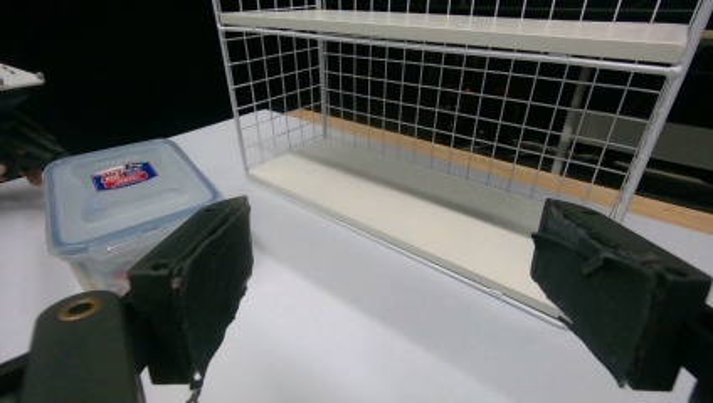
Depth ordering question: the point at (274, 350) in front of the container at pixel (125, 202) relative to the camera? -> Yes
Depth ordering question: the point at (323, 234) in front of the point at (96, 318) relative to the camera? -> No
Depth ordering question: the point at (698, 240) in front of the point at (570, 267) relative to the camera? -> No
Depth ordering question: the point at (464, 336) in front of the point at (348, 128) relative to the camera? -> Yes
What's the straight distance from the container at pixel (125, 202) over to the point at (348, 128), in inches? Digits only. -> 16
